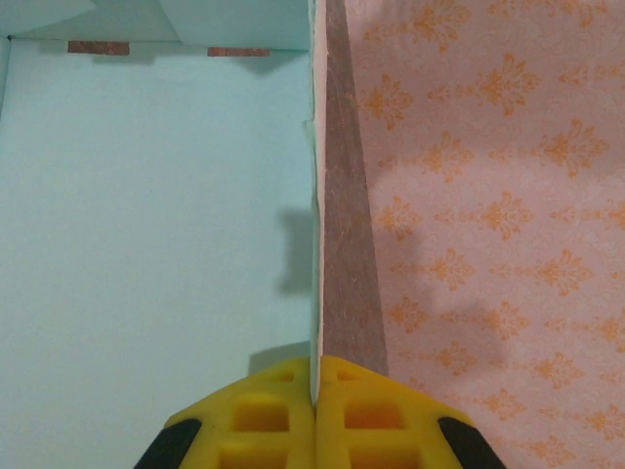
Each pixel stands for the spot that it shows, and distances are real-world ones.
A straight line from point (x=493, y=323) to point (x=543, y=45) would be 326 mm long.
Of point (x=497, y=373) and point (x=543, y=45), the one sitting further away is point (x=497, y=373).
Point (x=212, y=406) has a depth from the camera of 69 mm.
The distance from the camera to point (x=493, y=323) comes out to 493 mm.
